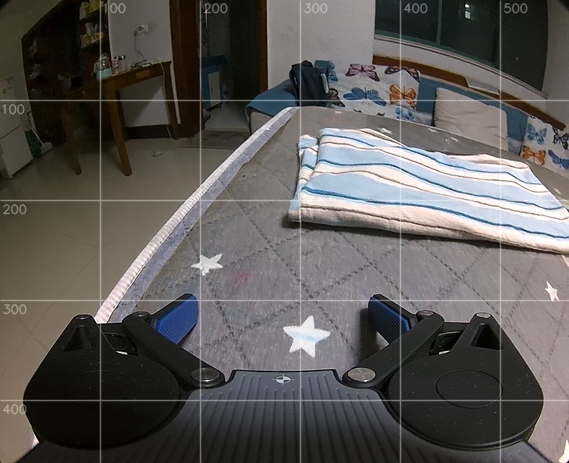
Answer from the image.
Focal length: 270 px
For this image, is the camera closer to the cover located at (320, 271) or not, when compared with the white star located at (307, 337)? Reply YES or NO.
NO
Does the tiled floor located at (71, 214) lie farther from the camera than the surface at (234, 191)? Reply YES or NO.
YES
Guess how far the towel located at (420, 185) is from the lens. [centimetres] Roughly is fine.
24
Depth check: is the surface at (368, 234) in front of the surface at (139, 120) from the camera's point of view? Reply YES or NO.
YES
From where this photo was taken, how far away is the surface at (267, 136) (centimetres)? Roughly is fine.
38
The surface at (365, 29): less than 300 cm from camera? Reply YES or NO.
YES
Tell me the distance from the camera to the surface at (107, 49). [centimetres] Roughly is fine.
180
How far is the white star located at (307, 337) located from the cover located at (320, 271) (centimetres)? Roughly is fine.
5
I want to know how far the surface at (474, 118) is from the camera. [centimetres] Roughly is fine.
132
